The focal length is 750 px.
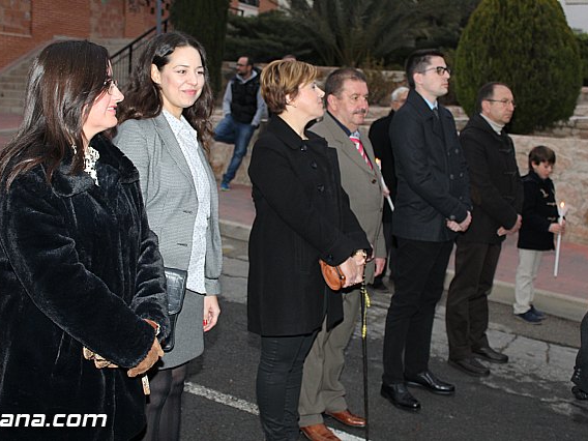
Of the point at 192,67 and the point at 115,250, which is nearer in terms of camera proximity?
the point at 115,250

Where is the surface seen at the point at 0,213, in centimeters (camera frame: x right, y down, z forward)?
(-90, -2, 227)

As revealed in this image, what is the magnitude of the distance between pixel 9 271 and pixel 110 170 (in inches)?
18.7

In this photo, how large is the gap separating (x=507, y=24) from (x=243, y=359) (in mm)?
8198

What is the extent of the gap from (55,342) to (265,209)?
1626mm

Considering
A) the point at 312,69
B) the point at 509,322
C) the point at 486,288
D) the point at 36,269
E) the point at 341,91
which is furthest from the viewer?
the point at 509,322

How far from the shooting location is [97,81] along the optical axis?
244 centimetres

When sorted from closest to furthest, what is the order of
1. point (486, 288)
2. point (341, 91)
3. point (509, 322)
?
point (341, 91) < point (486, 288) < point (509, 322)

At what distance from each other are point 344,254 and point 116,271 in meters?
1.48

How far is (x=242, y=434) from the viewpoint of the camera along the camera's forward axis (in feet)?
14.4

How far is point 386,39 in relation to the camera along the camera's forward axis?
19426 mm

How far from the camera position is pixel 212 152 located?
1311cm

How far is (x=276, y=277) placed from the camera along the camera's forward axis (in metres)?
3.73

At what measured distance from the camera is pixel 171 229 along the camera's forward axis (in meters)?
3.13

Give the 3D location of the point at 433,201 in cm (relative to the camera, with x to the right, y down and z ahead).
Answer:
(88, -12, 474)

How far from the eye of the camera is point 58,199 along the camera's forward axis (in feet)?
7.56

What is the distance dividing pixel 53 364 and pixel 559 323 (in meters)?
5.84

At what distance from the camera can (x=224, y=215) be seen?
10409 mm

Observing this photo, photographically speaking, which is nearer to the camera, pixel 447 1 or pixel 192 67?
pixel 192 67

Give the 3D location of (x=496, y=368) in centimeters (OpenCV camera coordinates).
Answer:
(155, 113, 575)

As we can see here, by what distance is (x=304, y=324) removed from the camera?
12.2ft

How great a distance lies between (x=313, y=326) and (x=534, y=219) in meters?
3.67

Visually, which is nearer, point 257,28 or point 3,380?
point 3,380
